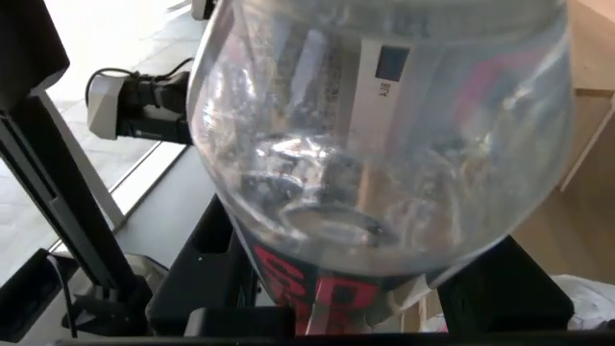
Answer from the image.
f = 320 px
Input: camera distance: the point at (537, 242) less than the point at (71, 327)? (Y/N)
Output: N
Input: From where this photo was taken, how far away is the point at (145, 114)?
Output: 659 millimeters
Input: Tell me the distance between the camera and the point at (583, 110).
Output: 612 millimeters
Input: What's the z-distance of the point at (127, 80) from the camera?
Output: 617 millimeters
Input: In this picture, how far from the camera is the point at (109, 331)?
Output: 459 millimeters
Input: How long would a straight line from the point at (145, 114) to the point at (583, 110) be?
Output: 886 millimeters
